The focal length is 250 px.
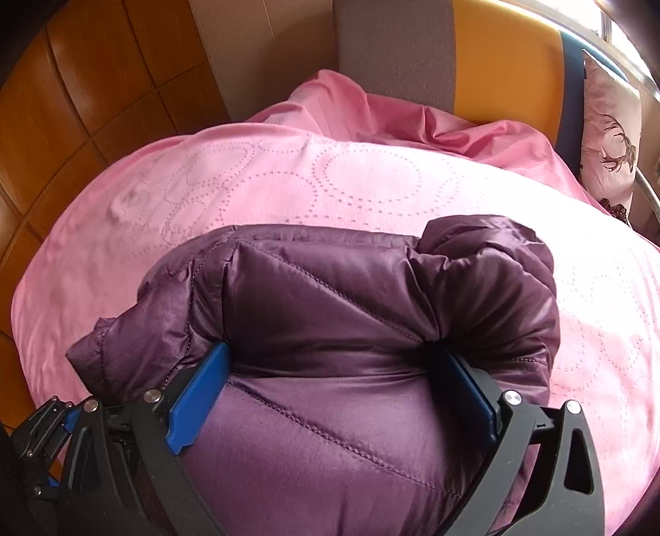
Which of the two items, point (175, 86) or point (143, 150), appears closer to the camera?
point (143, 150)

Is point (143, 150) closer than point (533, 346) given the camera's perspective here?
No

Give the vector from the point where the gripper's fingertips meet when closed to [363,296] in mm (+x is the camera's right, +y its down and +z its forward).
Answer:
(12, -29, -32)

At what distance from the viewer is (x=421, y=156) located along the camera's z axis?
253 mm

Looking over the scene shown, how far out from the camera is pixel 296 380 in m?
0.10

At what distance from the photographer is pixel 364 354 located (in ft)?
0.33

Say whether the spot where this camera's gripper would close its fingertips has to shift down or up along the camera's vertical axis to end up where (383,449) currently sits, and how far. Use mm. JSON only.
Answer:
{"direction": "down", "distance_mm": 25}

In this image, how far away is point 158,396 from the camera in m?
0.06

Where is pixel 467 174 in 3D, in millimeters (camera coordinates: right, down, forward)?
(149, -111, 228)

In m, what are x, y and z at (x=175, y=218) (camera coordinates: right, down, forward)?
(-0.178, -0.068, 0.249)

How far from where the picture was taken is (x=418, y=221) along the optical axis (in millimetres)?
199

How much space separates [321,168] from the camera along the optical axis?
25.3cm

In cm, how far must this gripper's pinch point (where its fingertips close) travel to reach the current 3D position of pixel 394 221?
12.2

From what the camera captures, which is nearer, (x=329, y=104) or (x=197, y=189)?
(x=197, y=189)

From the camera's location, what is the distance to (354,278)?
0.10m

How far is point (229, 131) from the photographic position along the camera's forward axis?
356 mm

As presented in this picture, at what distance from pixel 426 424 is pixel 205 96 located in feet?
5.00

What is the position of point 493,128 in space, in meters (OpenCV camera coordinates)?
(0.459, -0.415, 0.508)

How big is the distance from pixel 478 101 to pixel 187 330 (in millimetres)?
858

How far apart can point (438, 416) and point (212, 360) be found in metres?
0.09

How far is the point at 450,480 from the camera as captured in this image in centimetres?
6.2

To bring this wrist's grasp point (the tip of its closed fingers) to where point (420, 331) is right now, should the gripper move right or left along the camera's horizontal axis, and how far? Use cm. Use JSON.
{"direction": "right", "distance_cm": 3.6}

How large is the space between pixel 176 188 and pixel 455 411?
0.38m

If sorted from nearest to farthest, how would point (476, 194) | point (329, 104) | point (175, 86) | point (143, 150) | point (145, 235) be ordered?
1. point (476, 194)
2. point (145, 235)
3. point (143, 150)
4. point (329, 104)
5. point (175, 86)

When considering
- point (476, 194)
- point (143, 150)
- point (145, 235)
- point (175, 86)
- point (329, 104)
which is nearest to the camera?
point (476, 194)

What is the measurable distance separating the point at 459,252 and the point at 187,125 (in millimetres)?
1392
